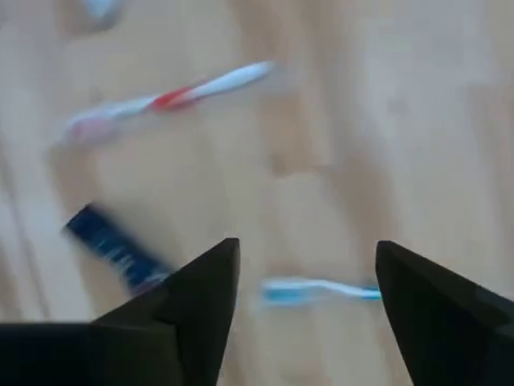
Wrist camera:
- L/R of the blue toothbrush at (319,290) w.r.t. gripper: Right
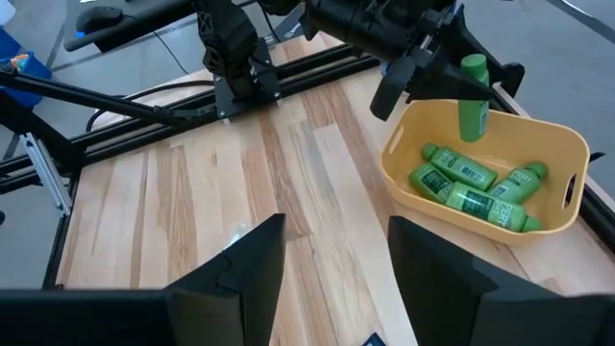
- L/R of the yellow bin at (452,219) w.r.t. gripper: Right
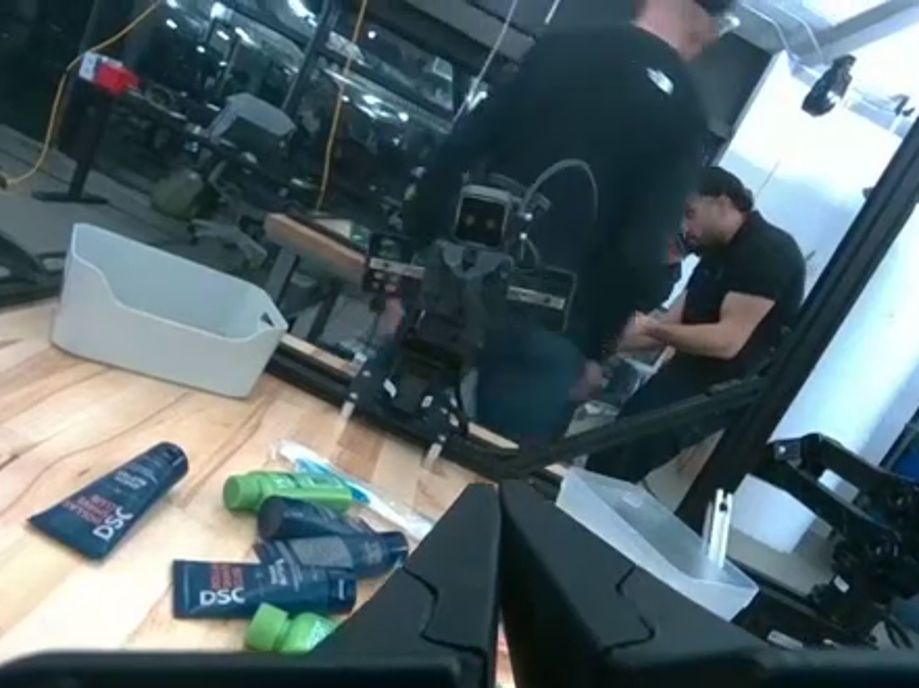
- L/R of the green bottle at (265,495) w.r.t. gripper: Left
